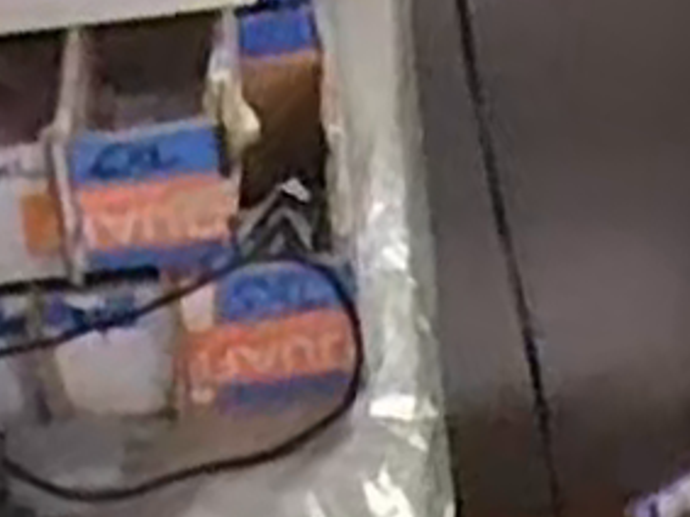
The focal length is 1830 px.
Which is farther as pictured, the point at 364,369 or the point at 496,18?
the point at 496,18

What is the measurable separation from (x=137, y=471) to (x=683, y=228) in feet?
2.484

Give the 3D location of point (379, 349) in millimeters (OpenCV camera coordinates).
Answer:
(16, 42, 843)

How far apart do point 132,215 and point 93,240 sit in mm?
21

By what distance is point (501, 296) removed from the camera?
142.2cm

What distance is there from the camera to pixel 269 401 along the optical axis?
85.0 centimetres

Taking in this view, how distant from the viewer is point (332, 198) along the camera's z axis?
855mm

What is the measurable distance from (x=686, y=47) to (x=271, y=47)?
2.222 ft

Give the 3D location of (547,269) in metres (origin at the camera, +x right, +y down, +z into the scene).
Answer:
(0.161, 0.009, 1.451)

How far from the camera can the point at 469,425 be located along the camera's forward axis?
1523 mm

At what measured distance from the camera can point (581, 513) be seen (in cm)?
157.6

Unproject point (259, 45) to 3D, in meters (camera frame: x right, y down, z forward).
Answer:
(-0.043, -0.110, 0.952)

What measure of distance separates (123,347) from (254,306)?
6.4 centimetres

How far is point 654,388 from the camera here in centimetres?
153.0

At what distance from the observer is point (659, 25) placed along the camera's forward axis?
152.4 cm

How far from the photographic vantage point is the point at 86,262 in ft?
2.600

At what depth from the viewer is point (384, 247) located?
91.7cm

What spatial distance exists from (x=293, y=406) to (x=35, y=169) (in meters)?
0.174

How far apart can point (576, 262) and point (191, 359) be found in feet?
2.182
